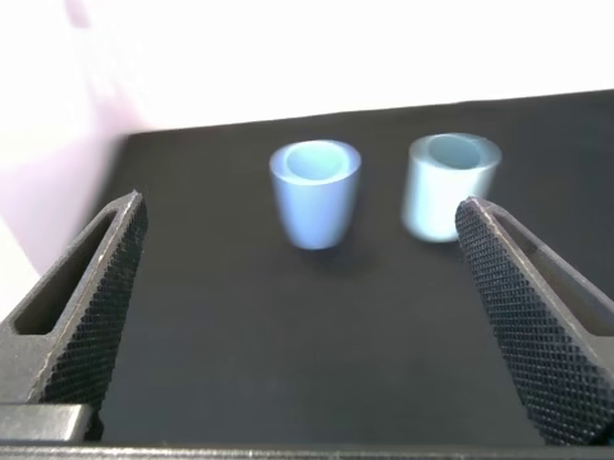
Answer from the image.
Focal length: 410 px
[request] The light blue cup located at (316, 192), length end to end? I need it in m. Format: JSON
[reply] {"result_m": 0.119}
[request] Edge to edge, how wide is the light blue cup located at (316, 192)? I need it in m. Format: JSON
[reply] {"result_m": 0.081}
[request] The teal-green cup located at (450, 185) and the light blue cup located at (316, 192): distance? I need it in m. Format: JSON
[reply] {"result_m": 0.129}
